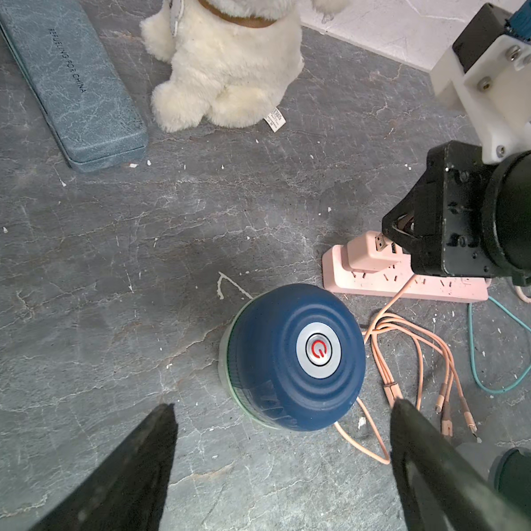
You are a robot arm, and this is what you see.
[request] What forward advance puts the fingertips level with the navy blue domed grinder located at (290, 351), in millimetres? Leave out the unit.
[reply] 64
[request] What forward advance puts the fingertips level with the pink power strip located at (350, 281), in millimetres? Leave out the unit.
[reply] 197
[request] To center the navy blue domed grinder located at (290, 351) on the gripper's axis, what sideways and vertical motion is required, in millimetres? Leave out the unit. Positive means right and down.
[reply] [5, 33]
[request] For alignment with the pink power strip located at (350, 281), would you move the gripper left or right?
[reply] right
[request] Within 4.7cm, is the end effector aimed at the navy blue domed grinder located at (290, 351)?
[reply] yes
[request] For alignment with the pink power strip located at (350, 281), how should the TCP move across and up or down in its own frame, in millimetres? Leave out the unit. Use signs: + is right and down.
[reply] [70, 73]
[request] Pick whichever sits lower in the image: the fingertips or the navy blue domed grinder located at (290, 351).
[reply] the fingertips
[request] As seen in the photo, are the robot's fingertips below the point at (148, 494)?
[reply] no
